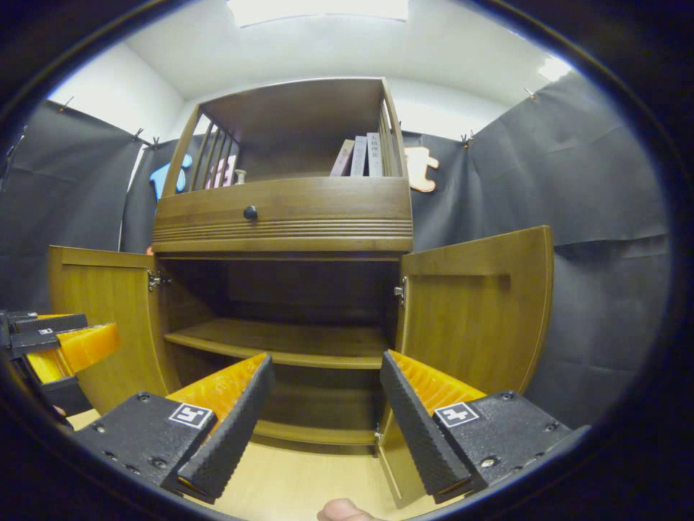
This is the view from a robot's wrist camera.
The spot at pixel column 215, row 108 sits 50 centimeters from the camera.
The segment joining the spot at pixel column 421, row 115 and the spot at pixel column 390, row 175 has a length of 105 centimeters.
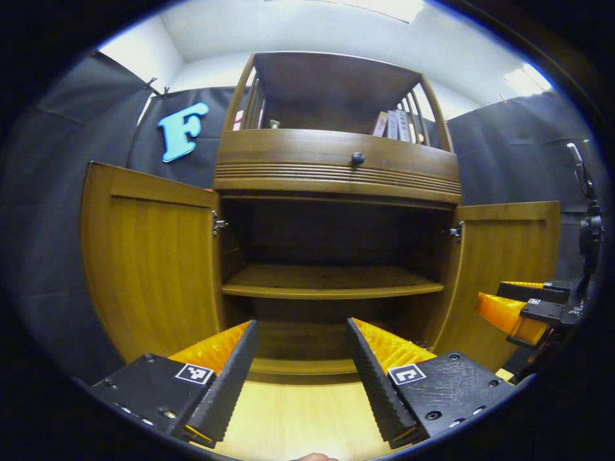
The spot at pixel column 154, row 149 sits 65 centimeters from the camera.
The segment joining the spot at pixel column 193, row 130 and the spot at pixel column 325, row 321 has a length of 102 centimeters.
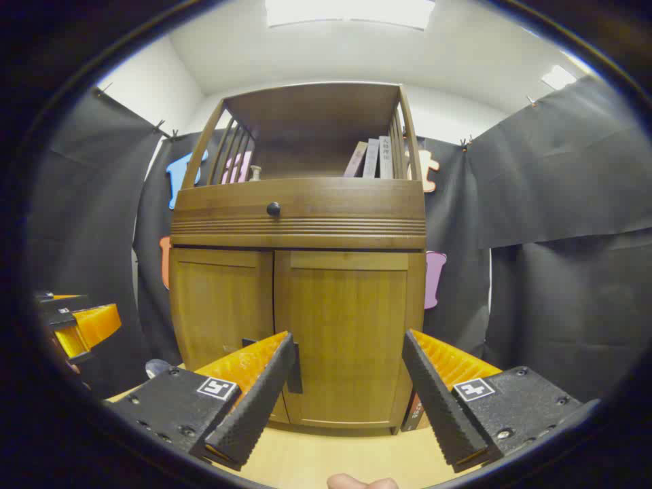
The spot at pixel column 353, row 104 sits 58 centimeters from the camera.
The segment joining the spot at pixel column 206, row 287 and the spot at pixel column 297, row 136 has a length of 73 centimeters.
